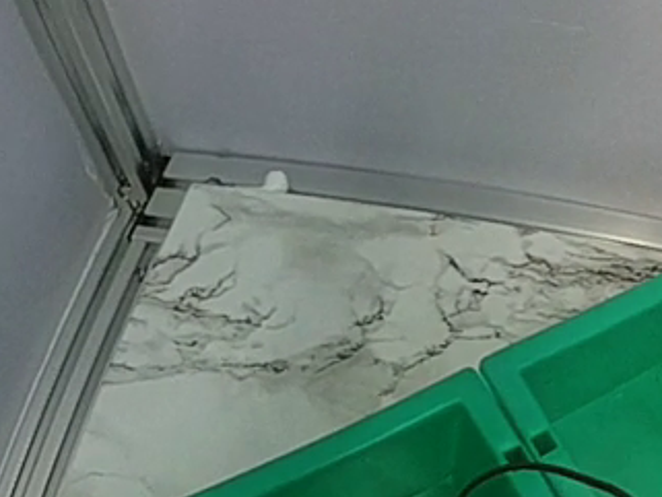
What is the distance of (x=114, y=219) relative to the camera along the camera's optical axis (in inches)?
16.75

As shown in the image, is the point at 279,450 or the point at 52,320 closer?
the point at 279,450

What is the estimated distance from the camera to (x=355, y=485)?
0.755 ft

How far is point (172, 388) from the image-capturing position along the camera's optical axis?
317mm

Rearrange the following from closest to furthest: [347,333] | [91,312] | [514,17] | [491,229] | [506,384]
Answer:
1. [506,384]
2. [514,17]
3. [347,333]
4. [491,229]
5. [91,312]

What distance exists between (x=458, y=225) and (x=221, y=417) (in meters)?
0.152

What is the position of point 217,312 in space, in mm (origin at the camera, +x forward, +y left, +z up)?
(339, 56, -31)

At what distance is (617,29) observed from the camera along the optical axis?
27.8cm

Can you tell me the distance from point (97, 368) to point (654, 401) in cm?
27.8

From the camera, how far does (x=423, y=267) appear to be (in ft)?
1.117

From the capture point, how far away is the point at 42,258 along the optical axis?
0.379 meters

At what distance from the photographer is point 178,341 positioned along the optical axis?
332mm

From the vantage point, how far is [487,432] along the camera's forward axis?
20.5 cm

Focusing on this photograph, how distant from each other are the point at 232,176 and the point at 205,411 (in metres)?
0.156

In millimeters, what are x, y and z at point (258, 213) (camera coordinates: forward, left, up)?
(374, 39, 19)

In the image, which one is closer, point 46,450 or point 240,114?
point 46,450

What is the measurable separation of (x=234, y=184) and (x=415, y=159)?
107 millimetres

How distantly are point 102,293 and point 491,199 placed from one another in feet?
0.738

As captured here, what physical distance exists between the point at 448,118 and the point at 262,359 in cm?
15.3

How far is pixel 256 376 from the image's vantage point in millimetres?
315

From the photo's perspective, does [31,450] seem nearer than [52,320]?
Yes

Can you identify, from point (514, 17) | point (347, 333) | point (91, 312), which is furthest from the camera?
point (91, 312)

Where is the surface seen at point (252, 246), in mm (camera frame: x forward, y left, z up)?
(362, 41, 1)
